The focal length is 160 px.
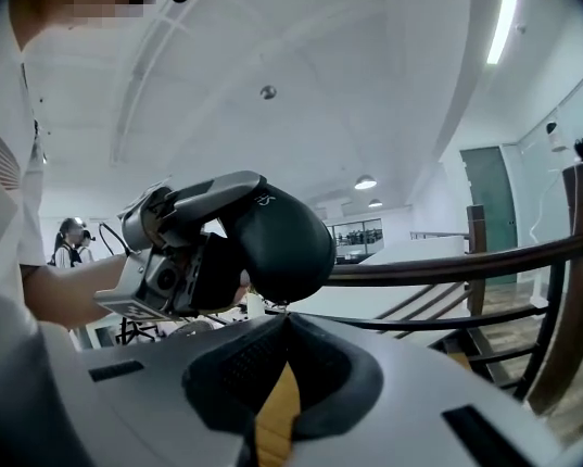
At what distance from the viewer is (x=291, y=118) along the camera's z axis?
2.748 metres

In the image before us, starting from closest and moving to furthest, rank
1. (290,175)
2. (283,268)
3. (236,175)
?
1. (283,268)
2. (236,175)
3. (290,175)

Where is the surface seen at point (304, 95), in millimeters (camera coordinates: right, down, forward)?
(219, -2289, 2238)

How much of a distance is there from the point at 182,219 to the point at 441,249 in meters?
2.207

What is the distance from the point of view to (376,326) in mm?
528

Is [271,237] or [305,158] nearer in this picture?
[271,237]

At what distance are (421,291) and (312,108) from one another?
10.655ft

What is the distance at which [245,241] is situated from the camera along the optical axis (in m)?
0.118

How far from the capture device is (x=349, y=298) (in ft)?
6.075

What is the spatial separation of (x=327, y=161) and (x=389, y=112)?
198.4 cm

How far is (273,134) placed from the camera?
3.095 meters

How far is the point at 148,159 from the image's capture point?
294.4cm

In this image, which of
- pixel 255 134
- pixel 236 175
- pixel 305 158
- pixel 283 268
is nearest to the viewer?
pixel 283 268

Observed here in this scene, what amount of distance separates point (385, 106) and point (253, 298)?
3699 mm

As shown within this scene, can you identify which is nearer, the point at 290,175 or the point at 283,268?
the point at 283,268

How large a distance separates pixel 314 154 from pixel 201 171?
119.50 inches

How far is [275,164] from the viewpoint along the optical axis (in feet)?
13.757

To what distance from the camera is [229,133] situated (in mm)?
2891

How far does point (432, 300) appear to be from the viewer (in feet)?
4.559

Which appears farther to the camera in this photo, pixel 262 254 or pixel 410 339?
pixel 410 339

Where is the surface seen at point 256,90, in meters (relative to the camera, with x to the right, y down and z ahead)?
(-0.544, -2.260, 2.084)

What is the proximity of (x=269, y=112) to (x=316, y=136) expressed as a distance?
1181mm

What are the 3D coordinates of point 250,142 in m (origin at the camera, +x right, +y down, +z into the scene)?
(-0.901, -1.989, 3.273)
